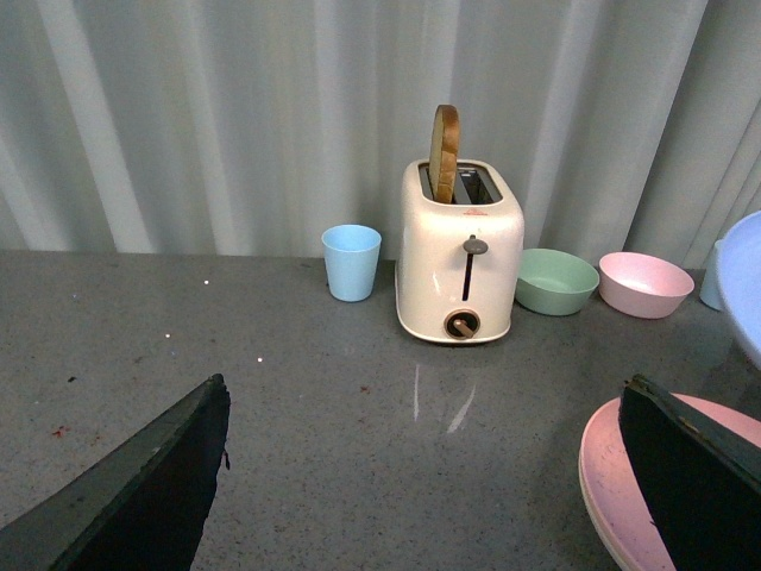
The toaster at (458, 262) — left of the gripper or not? No.
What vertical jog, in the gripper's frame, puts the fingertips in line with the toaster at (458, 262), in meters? In the gripper's own frame, the vertical correction needed to align with the toaster at (458, 262) is 0.148 m down.
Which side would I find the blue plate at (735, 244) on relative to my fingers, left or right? From what I can see, right.
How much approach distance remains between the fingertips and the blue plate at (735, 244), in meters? I'd say 0.266 m.
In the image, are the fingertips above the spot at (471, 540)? Yes.
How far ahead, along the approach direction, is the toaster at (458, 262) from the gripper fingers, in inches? The toaster at (458, 262): 14.2 in.
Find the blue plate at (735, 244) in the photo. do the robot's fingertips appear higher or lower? The robot's fingertips are lower in the photo.
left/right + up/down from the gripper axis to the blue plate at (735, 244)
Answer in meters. The gripper should go 0.276 m right and 0.085 m down.
